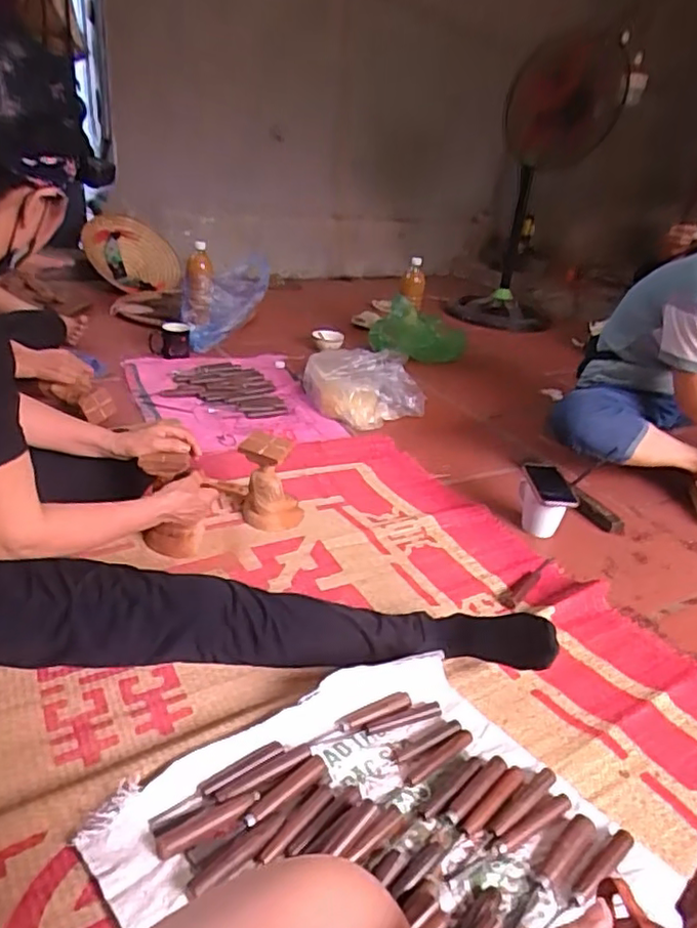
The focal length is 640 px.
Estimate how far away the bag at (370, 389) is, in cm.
172.9
